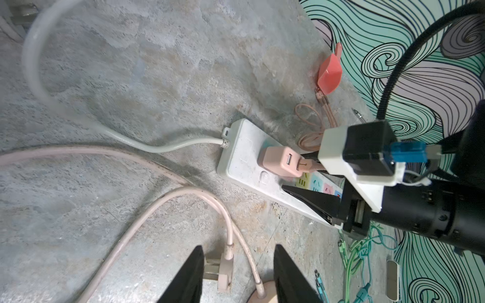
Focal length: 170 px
Am I supposed to move up or down in my camera frame to point at the loose pink three-pin plug at [224, 270]?
A: down B: up
Answer: A: down
is the loose pink three-pin plug at [224, 270] left of the jaws
A: No B: Yes
Answer: B: Yes
Question for the scene: gripper goes 0.11 m ahead in its facing direction — is the loose pink three-pin plug at [224, 270] still beyond it?
A: Yes B: No
Answer: B: No
